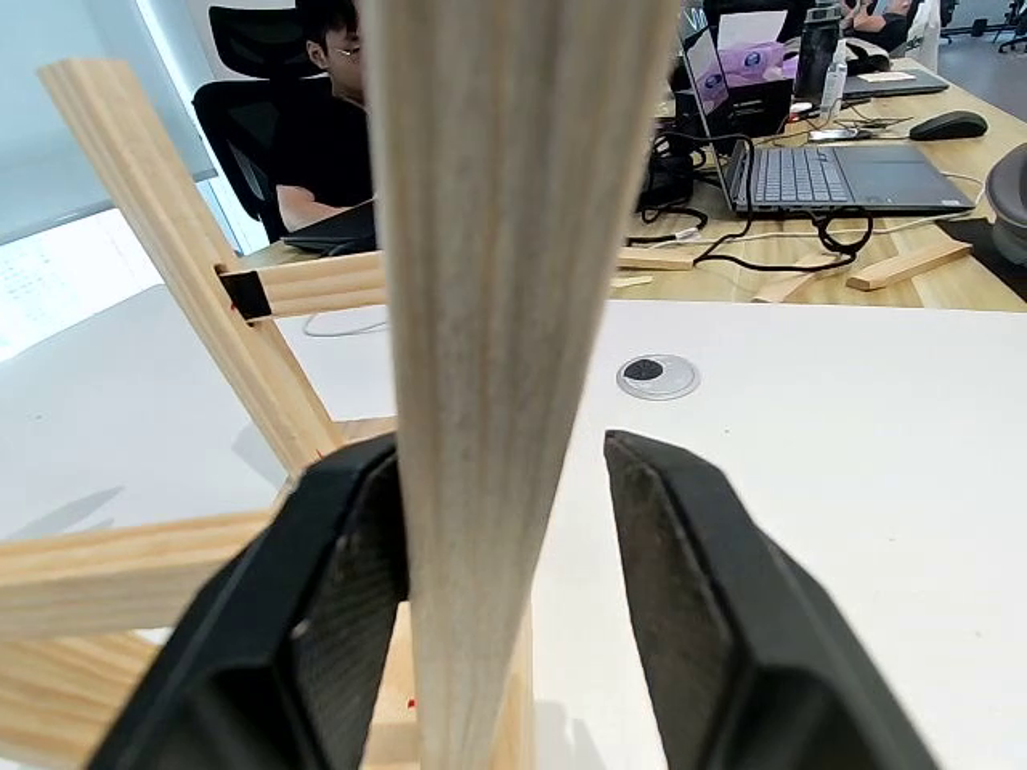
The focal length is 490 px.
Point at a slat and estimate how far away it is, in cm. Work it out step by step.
Pixel: (98, 97)
Endpoints: (162, 275), (224, 238)
Span in the image = sqrt((224 - 162)^2 + (275 - 238)^2) = 72 px
True span ≈ 2.9 cm
Depth = focal length * true span / span in the image = 490 * 2.9 / 72 = 19.7 cm
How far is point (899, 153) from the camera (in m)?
0.601
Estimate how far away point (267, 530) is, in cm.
6.4
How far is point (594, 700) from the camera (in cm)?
17.7
